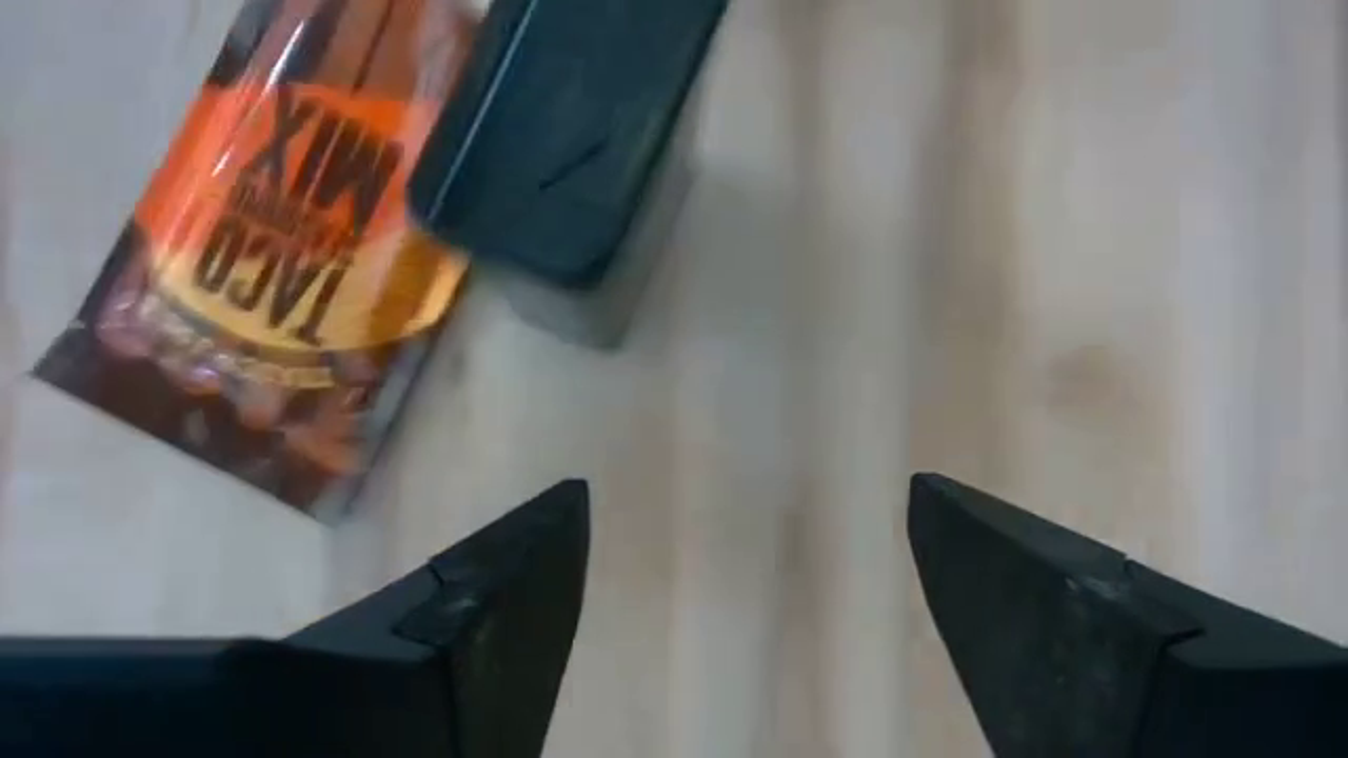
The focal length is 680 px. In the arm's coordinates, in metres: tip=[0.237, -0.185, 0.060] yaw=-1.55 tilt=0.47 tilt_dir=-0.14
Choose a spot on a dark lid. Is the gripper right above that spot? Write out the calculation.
Dark lid: at (559, 118)
Where the gripper would land: (697, 487)
Error right in the image ≈ -0.028 m
Error up in the image ≈ 0.054 m
Image right, in the arm's axes = (cos(yaw), sin(yaw)) = (cos(-1.55), sin(-1.55)) = (0.021, -1.000)
Image up, in the arm's axes = (-sin(yaw), cos(yaw)) = (1.000, 0.021)
Move = error right × image right + error up × image up = -0.028 × (0.021, -1.000) + 0.054 × (1.000, 0.021) = (0.053, 0.029) m
Target = tip + move = (0.237, -0.185) + (0.053, 0.029) = (0.290, -0.156) m
Distance to move = √(0.053² + 0.029²) = 0.060 m
Lined up (within 0.02 m)? 0.060 ≥ 0.02, so no
